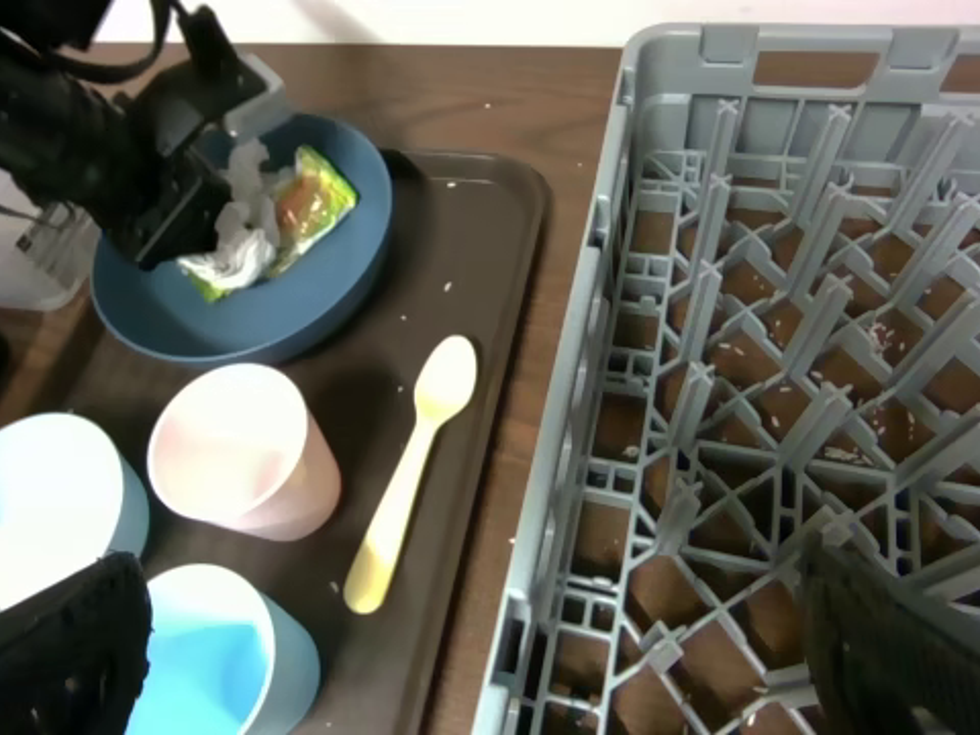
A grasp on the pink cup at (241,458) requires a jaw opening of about 3.5 inches.
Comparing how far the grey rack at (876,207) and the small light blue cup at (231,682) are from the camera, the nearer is the small light blue cup.
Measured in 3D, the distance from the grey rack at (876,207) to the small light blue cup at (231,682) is 17.3 inches.
